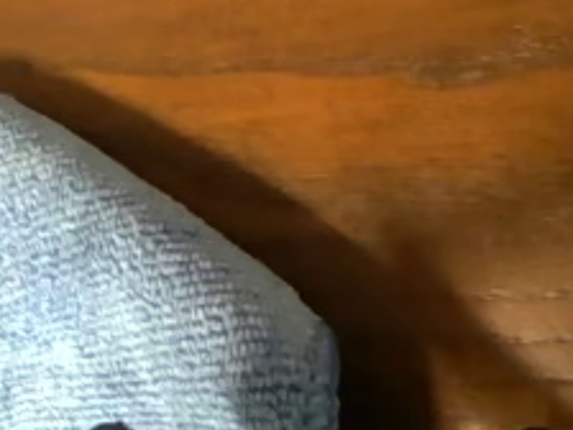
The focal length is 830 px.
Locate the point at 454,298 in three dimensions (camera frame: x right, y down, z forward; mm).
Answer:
(23, 11, 111)

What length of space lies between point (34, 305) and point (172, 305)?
3.6 cm

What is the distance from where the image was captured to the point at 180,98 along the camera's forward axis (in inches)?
5.52

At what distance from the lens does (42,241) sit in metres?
0.145

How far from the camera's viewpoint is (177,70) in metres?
0.140

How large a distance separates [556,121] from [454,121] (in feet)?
0.046

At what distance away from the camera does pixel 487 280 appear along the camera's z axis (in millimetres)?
108

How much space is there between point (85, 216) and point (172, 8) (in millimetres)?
38

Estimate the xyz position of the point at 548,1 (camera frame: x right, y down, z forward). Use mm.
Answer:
(33, -27, 102)

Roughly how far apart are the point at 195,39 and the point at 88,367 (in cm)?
5.8

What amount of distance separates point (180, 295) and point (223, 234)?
0.59 inches

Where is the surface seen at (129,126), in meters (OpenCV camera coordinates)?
(-0.028, -0.016, 0.148)

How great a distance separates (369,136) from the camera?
11.9cm

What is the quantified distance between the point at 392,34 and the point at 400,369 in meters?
0.047

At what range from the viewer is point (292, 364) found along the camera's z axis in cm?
11.3

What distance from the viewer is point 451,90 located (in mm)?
111

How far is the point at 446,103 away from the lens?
111 mm

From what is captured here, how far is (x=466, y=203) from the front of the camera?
0.360 feet
